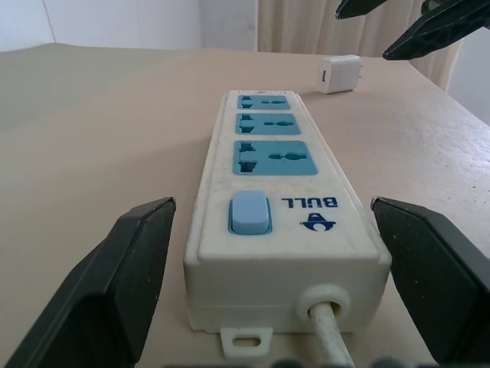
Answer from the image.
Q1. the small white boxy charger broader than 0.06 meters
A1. no

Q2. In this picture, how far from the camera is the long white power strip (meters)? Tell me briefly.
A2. The depth is 0.092 meters.

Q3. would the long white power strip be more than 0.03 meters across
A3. yes

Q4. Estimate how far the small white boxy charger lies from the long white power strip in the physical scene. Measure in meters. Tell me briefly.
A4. Looks like 0.290 meters.

